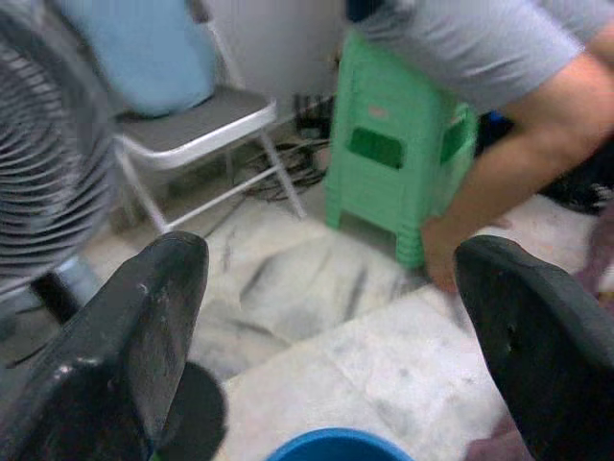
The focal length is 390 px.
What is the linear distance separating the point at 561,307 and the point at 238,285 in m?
1.01

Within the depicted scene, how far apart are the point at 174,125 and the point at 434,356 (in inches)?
31.22

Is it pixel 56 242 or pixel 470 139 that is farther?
pixel 470 139

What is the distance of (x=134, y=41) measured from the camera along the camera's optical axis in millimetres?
889

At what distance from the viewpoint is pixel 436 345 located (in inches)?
34.60

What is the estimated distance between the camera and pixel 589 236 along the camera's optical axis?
1046 mm

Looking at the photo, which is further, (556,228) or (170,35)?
(556,228)

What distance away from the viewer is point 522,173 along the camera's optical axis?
65.7 cm

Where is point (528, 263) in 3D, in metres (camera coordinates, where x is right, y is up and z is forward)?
(0.043, -0.006, 0.076)

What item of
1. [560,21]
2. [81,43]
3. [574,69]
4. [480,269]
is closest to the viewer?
[480,269]

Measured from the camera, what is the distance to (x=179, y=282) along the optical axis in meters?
0.08

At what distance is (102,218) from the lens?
1.292 ft

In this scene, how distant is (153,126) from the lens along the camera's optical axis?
0.92m

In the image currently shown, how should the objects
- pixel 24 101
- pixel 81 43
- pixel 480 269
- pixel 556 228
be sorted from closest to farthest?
1. pixel 480 269
2. pixel 24 101
3. pixel 81 43
4. pixel 556 228

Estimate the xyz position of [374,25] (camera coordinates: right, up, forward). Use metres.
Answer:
(0.120, 0.378, 0.712)

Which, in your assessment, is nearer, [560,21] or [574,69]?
[574,69]

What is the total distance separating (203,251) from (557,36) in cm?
69.8

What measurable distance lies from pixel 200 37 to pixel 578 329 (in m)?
1.10

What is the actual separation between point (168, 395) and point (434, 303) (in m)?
0.95

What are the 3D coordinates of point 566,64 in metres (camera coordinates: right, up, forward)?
(0.378, 0.245, 0.570)

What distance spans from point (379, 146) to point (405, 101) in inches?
4.92

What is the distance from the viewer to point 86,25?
2.785ft

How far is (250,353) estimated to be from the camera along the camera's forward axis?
35.10 inches
